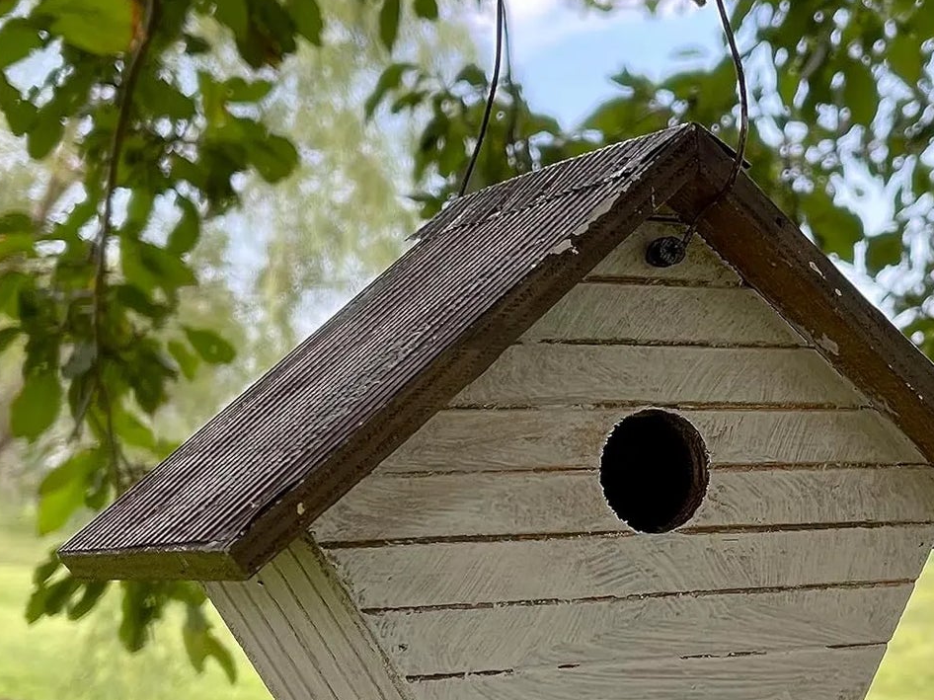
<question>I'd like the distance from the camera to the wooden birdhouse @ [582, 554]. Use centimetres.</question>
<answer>67.1 centimeters</answer>
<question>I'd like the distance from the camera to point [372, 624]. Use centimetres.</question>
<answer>63.7 centimeters</answer>
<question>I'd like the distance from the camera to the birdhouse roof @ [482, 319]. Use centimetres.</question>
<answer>62.9 centimeters</answer>
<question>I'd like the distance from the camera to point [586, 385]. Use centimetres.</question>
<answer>67.3 centimeters</answer>
